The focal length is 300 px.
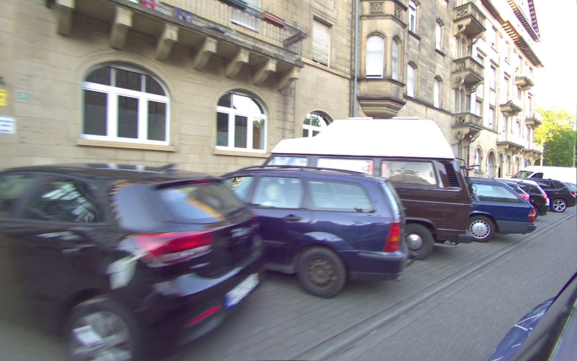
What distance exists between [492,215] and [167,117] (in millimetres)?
8523

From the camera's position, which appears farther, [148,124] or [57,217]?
[148,124]

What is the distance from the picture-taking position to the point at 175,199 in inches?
91.6

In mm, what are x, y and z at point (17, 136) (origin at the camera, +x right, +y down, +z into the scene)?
(-5381, -782, 6006)

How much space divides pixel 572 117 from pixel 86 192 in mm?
99709

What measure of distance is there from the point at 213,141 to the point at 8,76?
15.0 ft

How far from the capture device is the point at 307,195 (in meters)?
3.73

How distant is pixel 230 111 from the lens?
937 centimetres

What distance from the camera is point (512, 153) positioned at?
30.9 meters

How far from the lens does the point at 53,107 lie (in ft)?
20.8

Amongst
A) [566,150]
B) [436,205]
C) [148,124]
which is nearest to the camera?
[436,205]

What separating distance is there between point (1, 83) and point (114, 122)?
2111 millimetres

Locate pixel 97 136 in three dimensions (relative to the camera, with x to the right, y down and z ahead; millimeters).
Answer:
(-4440, -928, 7095)

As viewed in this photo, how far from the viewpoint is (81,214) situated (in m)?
2.29

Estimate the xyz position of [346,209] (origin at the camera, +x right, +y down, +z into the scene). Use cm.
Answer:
(101, 50, 481)

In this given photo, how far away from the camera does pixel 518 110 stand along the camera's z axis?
98.2 ft

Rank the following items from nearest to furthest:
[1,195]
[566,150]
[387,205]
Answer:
[1,195] → [387,205] → [566,150]

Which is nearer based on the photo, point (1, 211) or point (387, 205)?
point (1, 211)

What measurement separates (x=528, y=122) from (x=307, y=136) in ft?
134

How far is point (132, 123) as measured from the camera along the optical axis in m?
7.63

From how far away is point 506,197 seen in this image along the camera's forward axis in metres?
8.01

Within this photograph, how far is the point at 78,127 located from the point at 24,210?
512 cm

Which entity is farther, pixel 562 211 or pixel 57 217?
pixel 562 211
